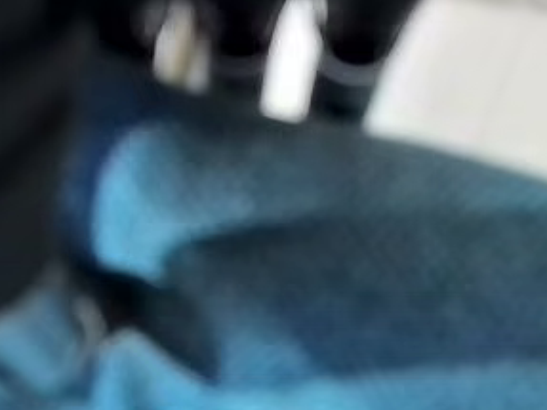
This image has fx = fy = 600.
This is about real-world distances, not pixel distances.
- est. distance the spot at pixel (81, 170) to the spot at pixel (465, 212): 68 mm
- camera-to-spot at pixel (448, 168) distance: 113 mm
- lens-to-spot at pixel (81, 170) distance: 106 mm
- measured depth of the spot at pixel (387, 243): 109 mm
